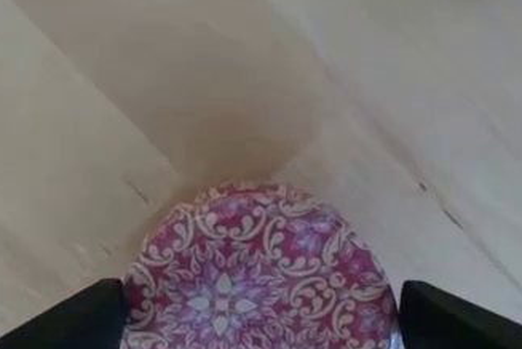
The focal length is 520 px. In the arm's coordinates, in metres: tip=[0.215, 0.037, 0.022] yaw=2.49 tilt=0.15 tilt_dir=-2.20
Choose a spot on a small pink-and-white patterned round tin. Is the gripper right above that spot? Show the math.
Small pink-and-white patterned round tin: pixel (259, 319)
Going straight down, the gripper lands at: (267, 301)
Error right in the image ≈ -0.002 m
Error up in the image ≈ -0.002 m
Image right, in the arm's axes = (cos(yaw), sin(yaw)) = (cos(2.49), sin(2.49)) = (-0.795, 0.606)
Image up, in the arm's axes = (-sin(yaw), cos(yaw)) = (-0.606, -0.795)
Move = error right · image right + error up · image up = -0.002 · (-0.795, 0.606) + (-0.002) · (-0.606, -0.795) = (0.003, 0.000) m
New position = tip + move = (0.215, 0.037) + (0.003, 0.000) = (0.218, 0.037) m
Distance to move = √(0.003² + 0.000²) = 0.003 m
Lined up (within 0.02 m)? 0.003 < 0.02, so yes
